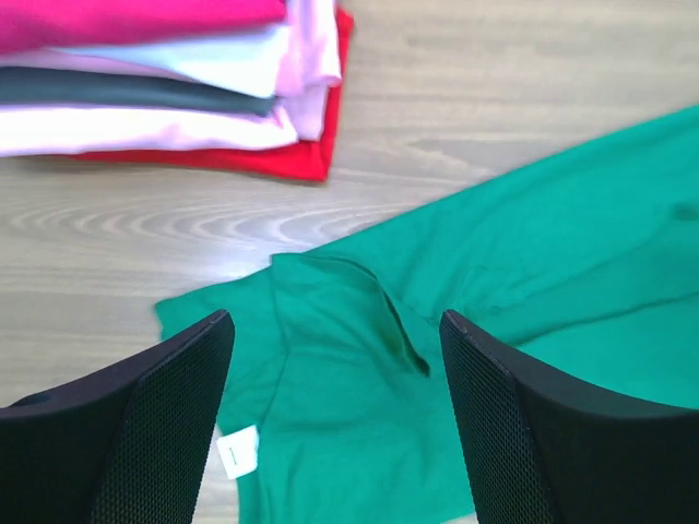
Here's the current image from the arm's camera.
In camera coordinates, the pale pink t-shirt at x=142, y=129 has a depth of 29 cm.
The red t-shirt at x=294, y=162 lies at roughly 33 cm from the camera.
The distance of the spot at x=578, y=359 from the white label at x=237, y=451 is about 28 cm.
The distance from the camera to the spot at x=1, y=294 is 34 cm.
